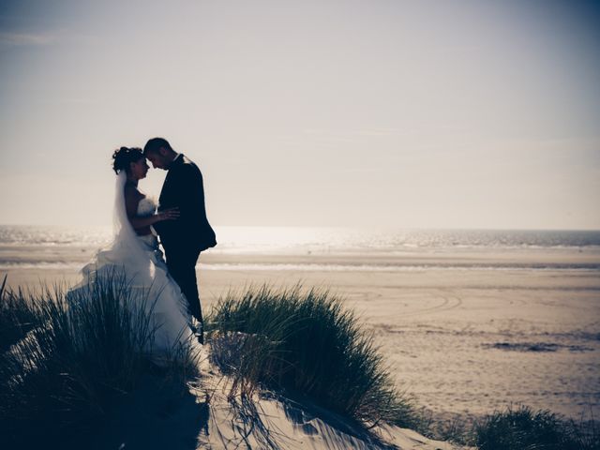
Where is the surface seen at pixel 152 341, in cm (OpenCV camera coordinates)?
(-125, 99, 362)

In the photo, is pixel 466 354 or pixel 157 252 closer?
pixel 157 252

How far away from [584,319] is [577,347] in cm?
442

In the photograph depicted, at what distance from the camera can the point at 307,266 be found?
32.4m

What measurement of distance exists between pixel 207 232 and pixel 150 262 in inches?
31.9

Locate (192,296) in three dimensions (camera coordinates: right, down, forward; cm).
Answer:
(-120, 80, 476)

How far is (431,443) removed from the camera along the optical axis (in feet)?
14.5

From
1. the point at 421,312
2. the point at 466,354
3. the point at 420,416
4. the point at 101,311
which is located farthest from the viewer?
the point at 421,312

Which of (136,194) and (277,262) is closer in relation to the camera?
(136,194)

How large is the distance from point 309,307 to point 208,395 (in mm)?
1583

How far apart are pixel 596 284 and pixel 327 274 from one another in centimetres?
1510

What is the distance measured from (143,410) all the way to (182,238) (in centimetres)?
214

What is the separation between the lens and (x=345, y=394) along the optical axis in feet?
14.0

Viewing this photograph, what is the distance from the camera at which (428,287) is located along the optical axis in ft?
71.4

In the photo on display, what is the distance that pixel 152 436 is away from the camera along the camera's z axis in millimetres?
2900

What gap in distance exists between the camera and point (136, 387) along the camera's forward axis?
323 centimetres

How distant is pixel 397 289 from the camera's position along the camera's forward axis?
20859 mm

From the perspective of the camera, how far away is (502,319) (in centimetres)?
1392

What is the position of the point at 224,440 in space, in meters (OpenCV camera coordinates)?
(-0.53, 1.52, 3.02)

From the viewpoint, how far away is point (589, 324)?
43.0 ft

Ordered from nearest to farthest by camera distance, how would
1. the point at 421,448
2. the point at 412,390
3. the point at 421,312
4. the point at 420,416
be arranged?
1. the point at 421,448
2. the point at 420,416
3. the point at 412,390
4. the point at 421,312

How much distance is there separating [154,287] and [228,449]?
5.73 feet

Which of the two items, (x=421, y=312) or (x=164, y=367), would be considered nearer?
(x=164, y=367)
